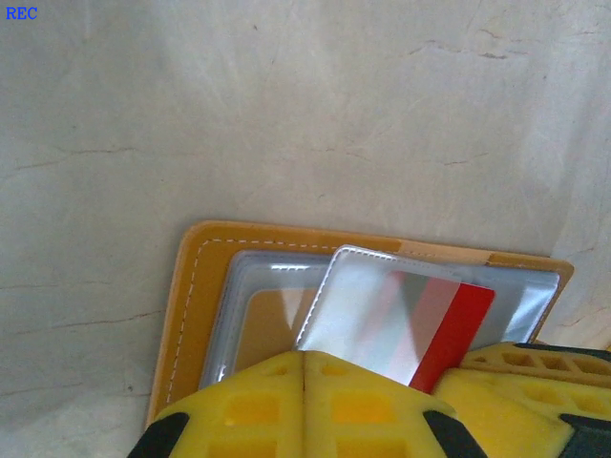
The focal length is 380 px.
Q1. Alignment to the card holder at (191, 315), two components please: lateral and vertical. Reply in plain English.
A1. The move is 0.024 m left and 0.021 m up.

